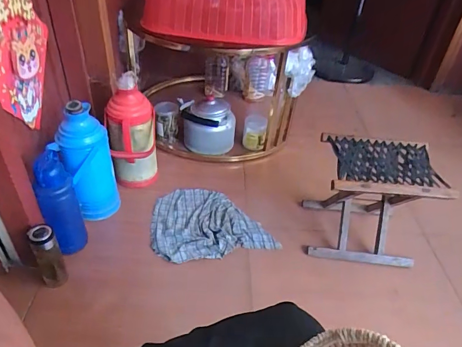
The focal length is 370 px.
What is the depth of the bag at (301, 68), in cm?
135.3
